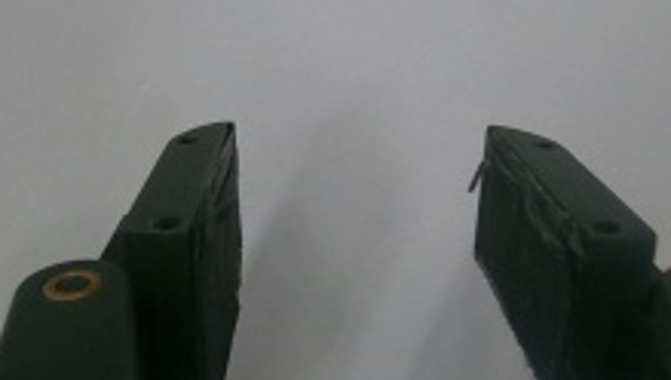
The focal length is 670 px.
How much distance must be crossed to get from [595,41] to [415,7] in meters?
0.043

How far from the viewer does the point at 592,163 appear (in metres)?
0.150

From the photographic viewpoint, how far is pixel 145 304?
0.077 metres

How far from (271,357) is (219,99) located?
0.055 metres

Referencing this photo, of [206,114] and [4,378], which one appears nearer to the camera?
[4,378]

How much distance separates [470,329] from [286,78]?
6.6cm

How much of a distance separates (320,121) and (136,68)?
41 millimetres

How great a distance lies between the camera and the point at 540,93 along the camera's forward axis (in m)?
0.152

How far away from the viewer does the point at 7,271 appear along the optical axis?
0.131 m

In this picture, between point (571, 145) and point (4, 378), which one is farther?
point (571, 145)

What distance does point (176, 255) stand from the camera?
0.076 meters

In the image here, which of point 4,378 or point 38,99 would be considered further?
point 38,99

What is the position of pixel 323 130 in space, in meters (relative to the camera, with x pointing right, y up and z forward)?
(-0.003, 0.013, 0.144)

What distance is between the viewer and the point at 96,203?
0.136 m

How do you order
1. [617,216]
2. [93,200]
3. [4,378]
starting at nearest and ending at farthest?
[4,378] → [617,216] → [93,200]

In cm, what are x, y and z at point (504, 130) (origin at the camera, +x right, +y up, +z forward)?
(2.7, 1.0, 10.9)

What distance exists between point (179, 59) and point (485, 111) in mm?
68

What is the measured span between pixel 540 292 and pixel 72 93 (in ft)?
0.339

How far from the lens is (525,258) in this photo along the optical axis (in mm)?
93

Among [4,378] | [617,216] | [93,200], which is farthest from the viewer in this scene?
[93,200]

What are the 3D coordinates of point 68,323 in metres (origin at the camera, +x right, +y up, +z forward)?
(-0.027, -0.014, 0.068)

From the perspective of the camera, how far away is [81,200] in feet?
0.444

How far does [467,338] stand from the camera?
13.9 centimetres
